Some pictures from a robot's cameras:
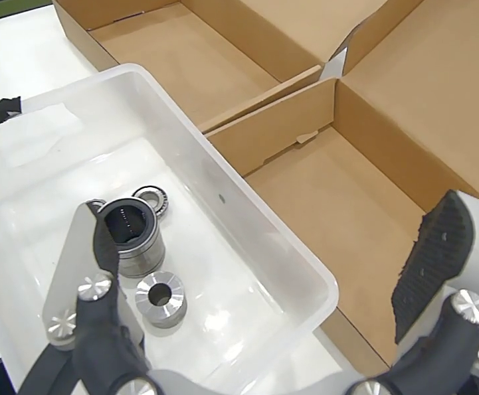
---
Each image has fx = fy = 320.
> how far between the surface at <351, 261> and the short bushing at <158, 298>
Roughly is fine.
0.20 metres.
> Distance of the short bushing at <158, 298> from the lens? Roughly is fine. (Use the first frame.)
0.27 metres.
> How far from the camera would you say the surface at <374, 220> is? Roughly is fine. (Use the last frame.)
0.36 metres.
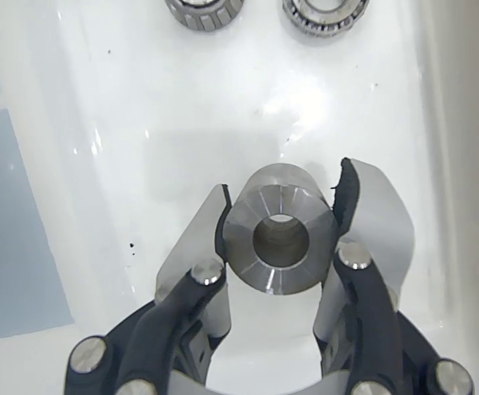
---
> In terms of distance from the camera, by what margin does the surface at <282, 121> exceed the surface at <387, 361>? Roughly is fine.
0.09 metres.
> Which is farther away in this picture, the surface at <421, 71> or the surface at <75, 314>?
The surface at <75, 314>.
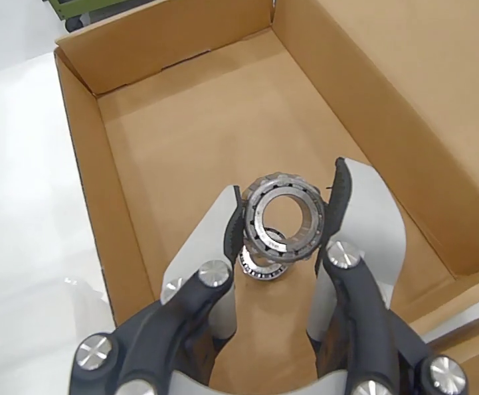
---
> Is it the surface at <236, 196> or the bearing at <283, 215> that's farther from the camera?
The bearing at <283, 215>.
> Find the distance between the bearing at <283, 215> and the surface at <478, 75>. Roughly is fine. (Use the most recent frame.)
0.16 metres.
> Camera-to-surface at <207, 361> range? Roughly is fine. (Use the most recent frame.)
0.09 metres.
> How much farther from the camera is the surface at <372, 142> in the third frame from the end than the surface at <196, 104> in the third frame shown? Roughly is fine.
0.08 metres.
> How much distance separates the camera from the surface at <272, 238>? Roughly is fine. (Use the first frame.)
0.26 metres.
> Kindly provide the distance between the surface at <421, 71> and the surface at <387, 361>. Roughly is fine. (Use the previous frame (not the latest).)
0.14 metres.
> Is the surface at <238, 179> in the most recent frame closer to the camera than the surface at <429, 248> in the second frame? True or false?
False.
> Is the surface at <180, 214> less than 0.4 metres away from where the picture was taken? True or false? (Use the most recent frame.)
True.
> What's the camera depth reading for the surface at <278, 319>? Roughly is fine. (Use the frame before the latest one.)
0.18 metres.
